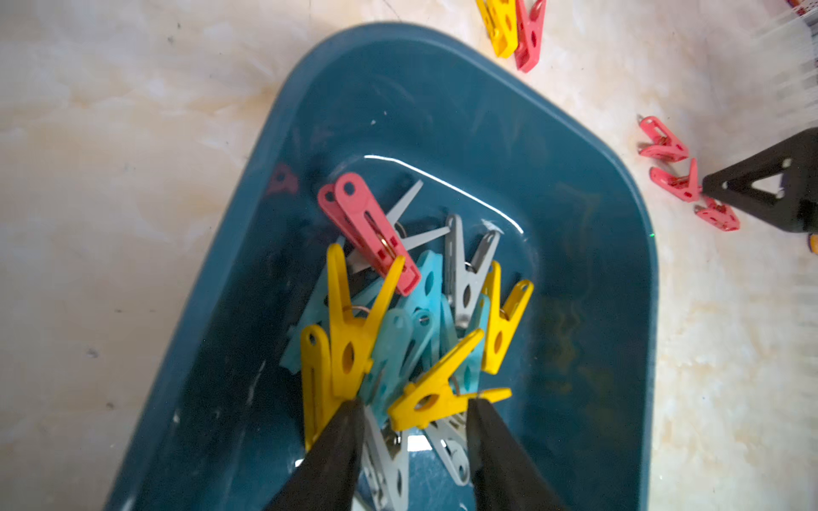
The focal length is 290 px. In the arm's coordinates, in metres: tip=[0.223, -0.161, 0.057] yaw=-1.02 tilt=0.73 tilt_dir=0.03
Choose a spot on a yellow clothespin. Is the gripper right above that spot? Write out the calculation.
Yellow clothespin: pixel (425, 397)
Spot straight below the gripper: (390, 394)
Gap right in the picture ≈ 0.016 m
Gap up in the picture ≈ -0.003 m
Picture right, in the arm's axes = (cos(yaw), sin(yaw)) = (cos(-1.02), sin(-1.02)) = (0.523, -0.852)
Picture up, in the arm's axes = (-sin(yaw), cos(yaw)) = (0.852, 0.523)
Move = gap right · picture right + gap up · picture up = 0.016 · (0.523, -0.852) + (-0.003) · (0.852, 0.523) = (0.006, -0.015) m
Goal = tip + move = (0.223, -0.161) + (0.006, -0.015) = (0.229, -0.176) m
Length of the move = √(0.006² + (-0.015)²) = 0.016 m
Lined up (within 0.02 m)? 0.016 < 0.02, so yes
